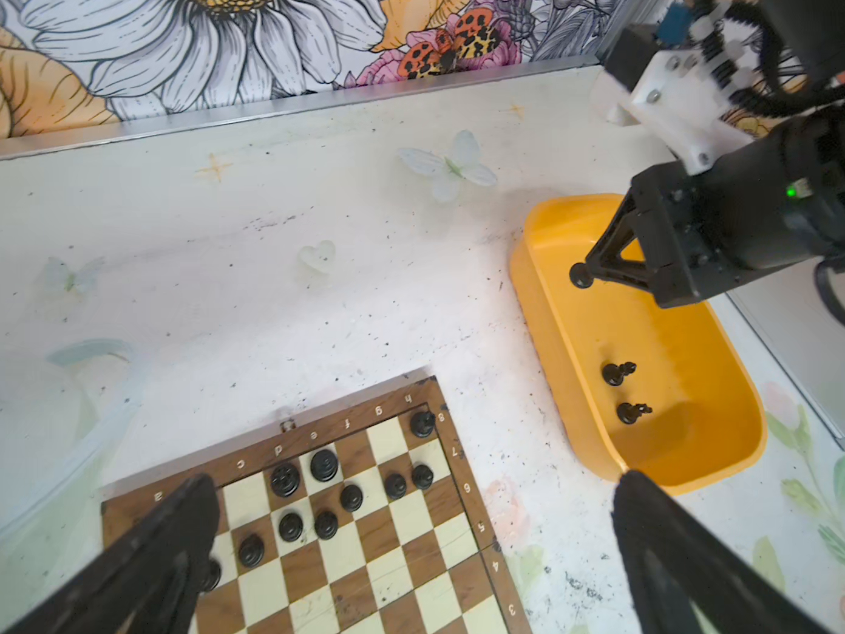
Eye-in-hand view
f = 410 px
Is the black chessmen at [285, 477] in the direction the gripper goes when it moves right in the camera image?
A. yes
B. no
B.
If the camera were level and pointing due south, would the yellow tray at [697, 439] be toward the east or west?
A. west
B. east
A.
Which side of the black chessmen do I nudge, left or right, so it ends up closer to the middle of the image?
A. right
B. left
B.
